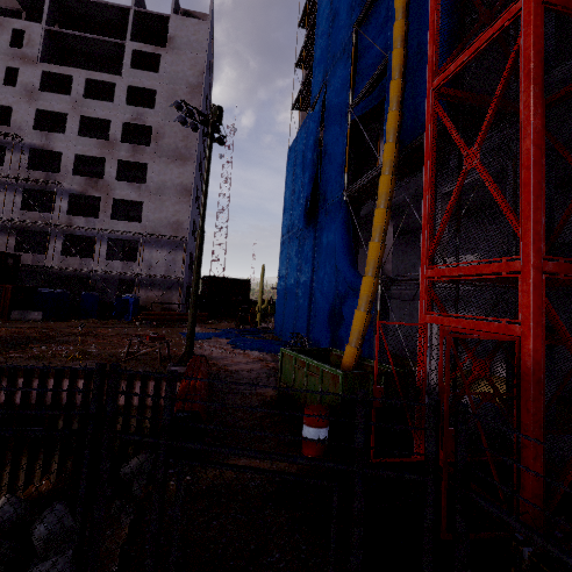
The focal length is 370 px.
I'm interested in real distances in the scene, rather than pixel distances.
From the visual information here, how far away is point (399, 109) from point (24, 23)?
43632 millimetres

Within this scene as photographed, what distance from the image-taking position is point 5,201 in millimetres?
34970

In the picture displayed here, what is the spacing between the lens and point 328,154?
19.1m

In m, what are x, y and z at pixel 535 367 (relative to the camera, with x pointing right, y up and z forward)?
(3.26, -1.06, 4.92)

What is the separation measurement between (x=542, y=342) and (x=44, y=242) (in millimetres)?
48312

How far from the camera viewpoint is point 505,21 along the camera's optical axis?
557 centimetres

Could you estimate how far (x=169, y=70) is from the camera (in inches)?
1490

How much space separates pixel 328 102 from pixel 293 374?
15739mm

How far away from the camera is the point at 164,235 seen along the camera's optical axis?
36465 mm

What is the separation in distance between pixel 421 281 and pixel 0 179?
41.4 m

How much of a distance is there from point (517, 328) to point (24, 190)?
4365 cm

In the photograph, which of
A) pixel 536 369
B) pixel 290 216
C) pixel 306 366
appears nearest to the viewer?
pixel 536 369

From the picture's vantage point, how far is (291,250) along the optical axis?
1064 inches

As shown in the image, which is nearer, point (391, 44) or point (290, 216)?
point (391, 44)

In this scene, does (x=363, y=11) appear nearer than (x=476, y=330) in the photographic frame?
No

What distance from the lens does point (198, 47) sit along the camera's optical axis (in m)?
38.4

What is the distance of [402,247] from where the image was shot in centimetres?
2278

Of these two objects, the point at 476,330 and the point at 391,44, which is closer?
the point at 476,330

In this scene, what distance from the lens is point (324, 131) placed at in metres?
20.1

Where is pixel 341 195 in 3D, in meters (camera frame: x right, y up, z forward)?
(2.52, 4.11, 16.56)

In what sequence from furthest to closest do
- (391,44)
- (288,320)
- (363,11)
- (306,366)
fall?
(288,320)
(363,11)
(391,44)
(306,366)

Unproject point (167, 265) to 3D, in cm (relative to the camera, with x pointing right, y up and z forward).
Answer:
(-1187, 214, 3768)

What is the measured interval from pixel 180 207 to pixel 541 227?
36.7 metres
